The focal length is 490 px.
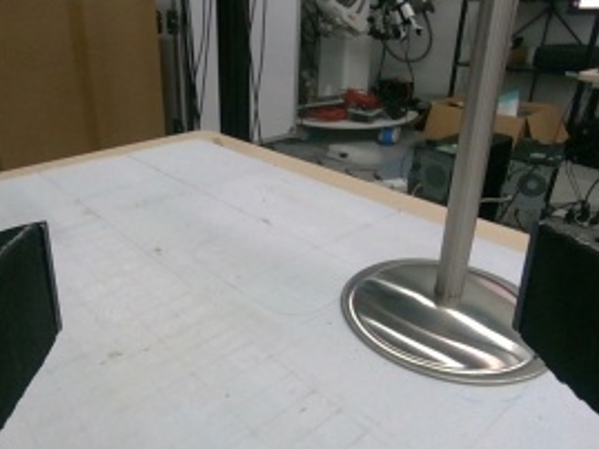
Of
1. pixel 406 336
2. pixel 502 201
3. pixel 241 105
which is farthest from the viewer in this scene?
pixel 502 201

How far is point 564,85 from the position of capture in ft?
9.733

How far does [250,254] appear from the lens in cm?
43.9

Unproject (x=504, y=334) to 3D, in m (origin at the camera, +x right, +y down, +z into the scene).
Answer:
(0.132, 0.072, 0.336)

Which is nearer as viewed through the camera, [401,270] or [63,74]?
[401,270]

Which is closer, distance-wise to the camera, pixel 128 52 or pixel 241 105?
pixel 241 105

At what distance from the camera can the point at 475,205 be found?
0.328m

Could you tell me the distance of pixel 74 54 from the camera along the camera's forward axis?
182.1cm

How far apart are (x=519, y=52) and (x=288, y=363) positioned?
3216 millimetres

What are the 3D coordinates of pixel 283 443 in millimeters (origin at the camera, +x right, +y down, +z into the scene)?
(-9, 115, 255)

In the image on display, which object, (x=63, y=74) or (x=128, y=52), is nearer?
(x=63, y=74)

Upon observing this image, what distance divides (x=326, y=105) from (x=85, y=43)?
1677 mm

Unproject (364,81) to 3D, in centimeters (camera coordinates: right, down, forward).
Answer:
(42.7, -97.7, 336.5)

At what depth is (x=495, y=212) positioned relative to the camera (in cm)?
183.6

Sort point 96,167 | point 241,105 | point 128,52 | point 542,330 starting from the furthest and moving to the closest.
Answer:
point 128,52, point 241,105, point 96,167, point 542,330

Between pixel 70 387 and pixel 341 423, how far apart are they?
0.529 ft

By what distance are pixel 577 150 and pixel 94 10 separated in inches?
100.18

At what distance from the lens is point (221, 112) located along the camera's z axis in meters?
1.630

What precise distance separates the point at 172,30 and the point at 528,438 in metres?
2.232

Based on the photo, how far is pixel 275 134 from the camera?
2970mm

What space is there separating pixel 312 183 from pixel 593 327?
53.5 centimetres

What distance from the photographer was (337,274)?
0.413 m

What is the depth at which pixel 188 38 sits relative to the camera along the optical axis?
60.46 inches
